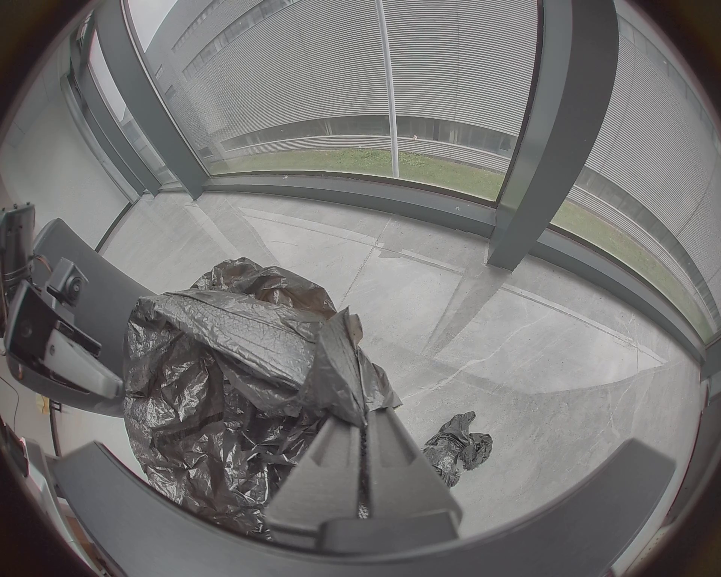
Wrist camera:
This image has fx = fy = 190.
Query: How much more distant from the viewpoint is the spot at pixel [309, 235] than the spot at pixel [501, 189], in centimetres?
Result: 15.8cm
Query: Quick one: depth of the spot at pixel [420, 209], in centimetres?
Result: 43.0cm
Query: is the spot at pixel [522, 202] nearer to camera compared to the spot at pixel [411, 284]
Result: yes
